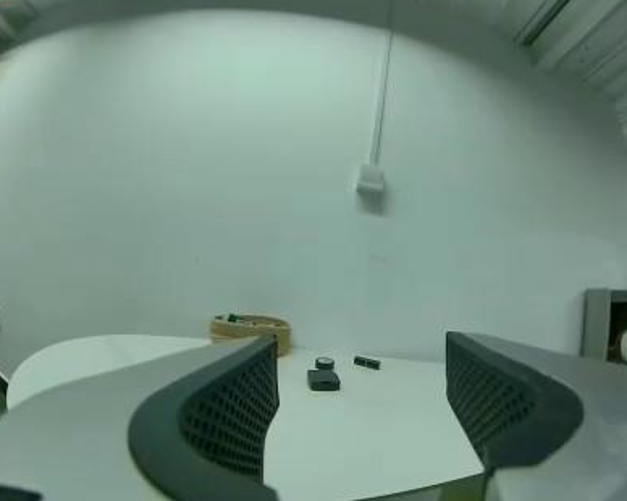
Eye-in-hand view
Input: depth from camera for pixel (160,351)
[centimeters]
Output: 57.0
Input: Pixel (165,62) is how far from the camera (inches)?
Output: 34.6
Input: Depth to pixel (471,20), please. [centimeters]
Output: 86.2
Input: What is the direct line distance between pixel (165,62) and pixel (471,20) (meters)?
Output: 1.681
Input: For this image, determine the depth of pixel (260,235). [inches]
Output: 31.6
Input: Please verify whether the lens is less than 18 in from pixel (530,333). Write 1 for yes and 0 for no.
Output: 0
